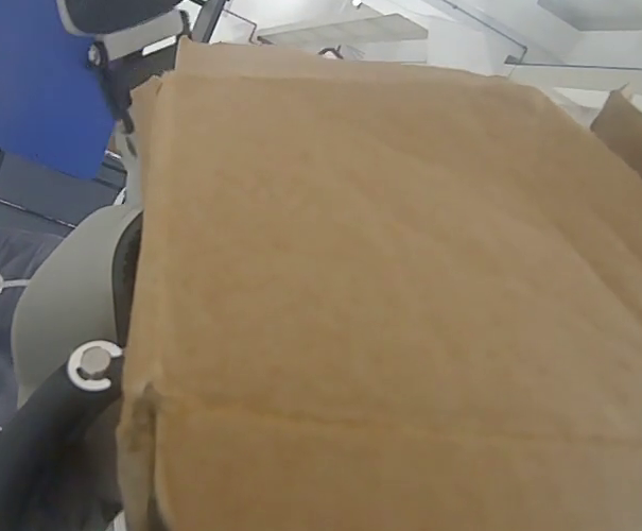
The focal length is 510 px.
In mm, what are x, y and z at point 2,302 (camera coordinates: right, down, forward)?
(-484, 60, 696)

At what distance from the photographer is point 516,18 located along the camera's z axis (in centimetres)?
587.5

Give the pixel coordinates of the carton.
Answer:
[457,375]

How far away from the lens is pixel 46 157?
558mm

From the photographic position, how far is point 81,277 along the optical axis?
98 millimetres

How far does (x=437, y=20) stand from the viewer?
5.818 m

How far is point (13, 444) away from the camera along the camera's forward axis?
6.6 cm

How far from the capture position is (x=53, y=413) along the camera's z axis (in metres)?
0.071

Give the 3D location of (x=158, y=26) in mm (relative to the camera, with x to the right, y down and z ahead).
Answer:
(-67, -105, 209)

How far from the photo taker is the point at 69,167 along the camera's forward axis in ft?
1.906

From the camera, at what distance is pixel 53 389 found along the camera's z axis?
0.243 ft
